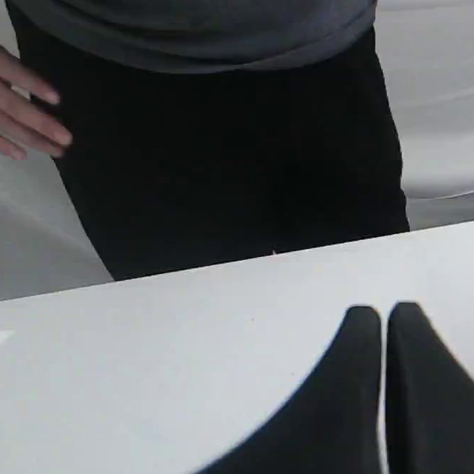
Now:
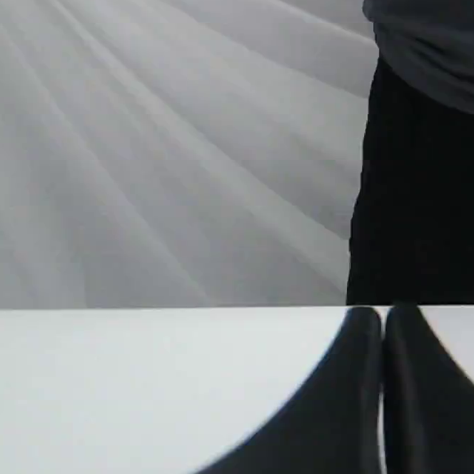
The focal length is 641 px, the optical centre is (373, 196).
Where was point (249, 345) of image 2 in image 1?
[92, 343]
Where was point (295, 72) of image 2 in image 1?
out of view
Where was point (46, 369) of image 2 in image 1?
out of view
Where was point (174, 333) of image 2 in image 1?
[2, 338]
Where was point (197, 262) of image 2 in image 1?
[26, 191]
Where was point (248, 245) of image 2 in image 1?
hidden
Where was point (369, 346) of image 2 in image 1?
on the gripper
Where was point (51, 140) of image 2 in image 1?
out of view
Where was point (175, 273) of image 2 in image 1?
[3, 206]
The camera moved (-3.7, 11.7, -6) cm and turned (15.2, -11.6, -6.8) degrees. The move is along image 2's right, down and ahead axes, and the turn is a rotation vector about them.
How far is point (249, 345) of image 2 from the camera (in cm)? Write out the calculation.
Same point in image 1: (92, 343)
Lens distortion: small
Corrected for the turn = (92, 343) rotated by (-15.2, 11.6, 6.8) degrees = (192, 491)
Shift in y = 491 − 345 = 146 px
Pixels from centre = 491 − 196 = 295 px
Depth = (focal length × move down − pixels from centre × move ahead) ÷ shift = (641 × 11.7 − 295 × (-6)) ÷ 146 = (7499.7 − (-1770)) ÷ 146 = 9269.7 ÷ 146 = 63.5 cm
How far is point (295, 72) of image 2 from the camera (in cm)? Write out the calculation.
Same point in image 1: out of view, so can't triangulate
Depth by eye ≈ 116.2 cm
